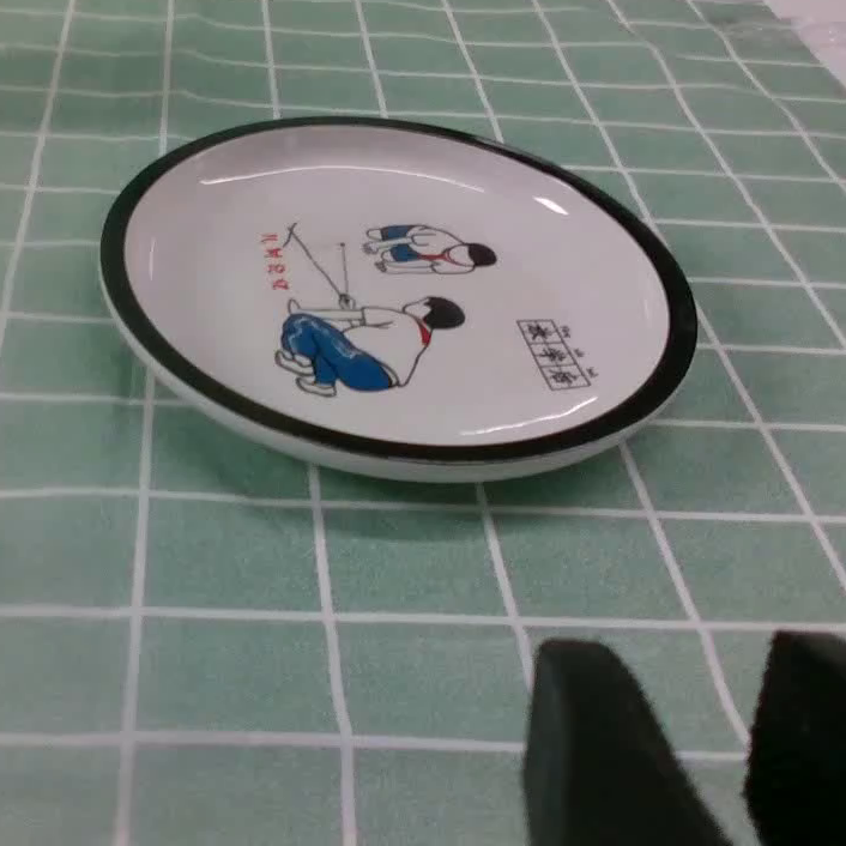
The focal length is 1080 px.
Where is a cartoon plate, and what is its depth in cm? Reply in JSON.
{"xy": [399, 288], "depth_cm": 38.0}
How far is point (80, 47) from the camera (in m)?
0.506
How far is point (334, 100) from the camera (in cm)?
49.2
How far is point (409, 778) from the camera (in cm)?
24.5
